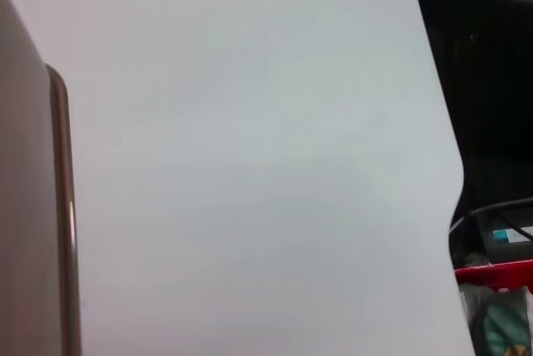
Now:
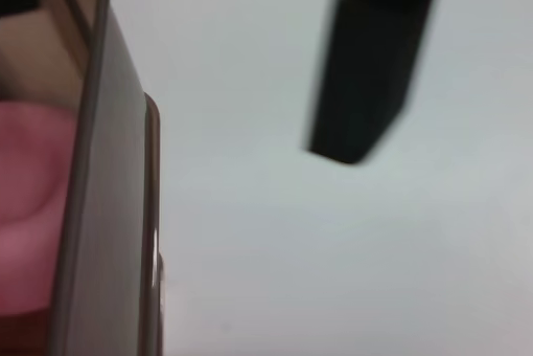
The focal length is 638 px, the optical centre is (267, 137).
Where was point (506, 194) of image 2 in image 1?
[367, 143]
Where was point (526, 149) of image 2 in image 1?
[386, 96]
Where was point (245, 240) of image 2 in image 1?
[104, 215]
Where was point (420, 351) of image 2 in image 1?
[286, 307]
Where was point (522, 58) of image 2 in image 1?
[381, 4]
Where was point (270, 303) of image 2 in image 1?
[132, 276]
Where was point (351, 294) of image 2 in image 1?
[216, 258]
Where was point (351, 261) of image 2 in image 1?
[215, 225]
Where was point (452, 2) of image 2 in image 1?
out of view
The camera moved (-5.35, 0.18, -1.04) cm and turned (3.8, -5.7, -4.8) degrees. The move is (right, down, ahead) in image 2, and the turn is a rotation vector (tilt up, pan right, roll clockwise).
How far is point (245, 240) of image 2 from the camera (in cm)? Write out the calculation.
Same point in image 1: (104, 215)
Lens distortion: small
Without the rotation = (104, 215) rotated by (-3.8, 5.7, 4.8) degrees = (161, 245)
Parallax in x = 161 - 245 = -84 px
Pixels from centre = 161 - 267 = -106 px
Depth = (focal length * move right - pixels from centre * move ahead) / parallax = (638 * (-5.35) - (-106) * (-1.04)) / (-84) = (-3413.3 - 110.24) / (-84) = -3523.54 / (-84) = 41.9 cm
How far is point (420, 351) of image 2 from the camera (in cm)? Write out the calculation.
Same point in image 1: (286, 307)
Lens distortion: small
Without the rotation = (286, 307) rotated by (-3.8, 5.7, 4.8) degrees = (334, 358)
Parallax in x = 334 - 420 = -86 px
Pixels from centre = 334 - 267 = 67 px
Depth = (focal length * move right - pixels from centre * move ahead) / parallax = (638 * (-5.35) - 67 * (-1.04)) / (-86) = (-3413.3 - (-69.68)) / (-86) = -3343.62 / (-86) = 38.9 cm
